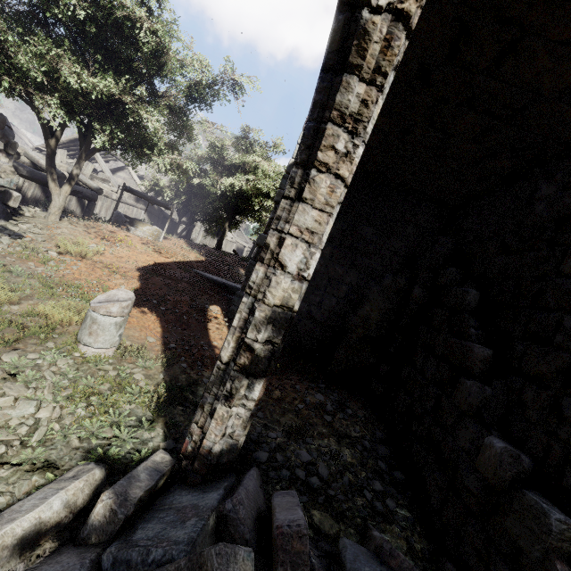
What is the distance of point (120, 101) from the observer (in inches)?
302

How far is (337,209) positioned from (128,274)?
6637mm

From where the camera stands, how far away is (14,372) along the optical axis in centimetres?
338

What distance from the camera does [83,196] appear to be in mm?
15406

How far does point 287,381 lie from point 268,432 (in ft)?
5.05

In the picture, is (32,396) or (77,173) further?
(77,173)

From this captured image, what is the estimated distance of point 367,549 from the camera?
99.7 inches

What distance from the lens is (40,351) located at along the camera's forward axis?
3.85m

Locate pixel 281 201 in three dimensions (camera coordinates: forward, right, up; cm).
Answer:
(272, -4, 80)

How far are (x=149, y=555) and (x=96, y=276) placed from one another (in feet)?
21.0

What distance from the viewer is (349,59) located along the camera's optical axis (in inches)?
80.0

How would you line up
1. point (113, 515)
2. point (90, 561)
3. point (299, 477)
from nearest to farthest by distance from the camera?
point (90, 561)
point (113, 515)
point (299, 477)

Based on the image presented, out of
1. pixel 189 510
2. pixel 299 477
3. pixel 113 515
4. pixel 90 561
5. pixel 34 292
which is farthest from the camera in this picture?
pixel 34 292

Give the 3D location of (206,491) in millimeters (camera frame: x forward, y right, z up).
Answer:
(2557, -707, -1842)

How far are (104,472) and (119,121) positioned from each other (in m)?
8.83

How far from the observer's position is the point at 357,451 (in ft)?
14.5

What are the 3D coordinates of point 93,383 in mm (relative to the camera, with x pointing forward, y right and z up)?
(3656, -2462, -1251)

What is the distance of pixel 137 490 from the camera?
7.58 feet

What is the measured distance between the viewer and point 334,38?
2080mm

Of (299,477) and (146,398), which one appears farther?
(146,398)

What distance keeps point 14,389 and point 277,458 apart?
313 cm

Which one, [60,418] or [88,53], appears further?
[88,53]

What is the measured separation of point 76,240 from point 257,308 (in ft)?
25.1
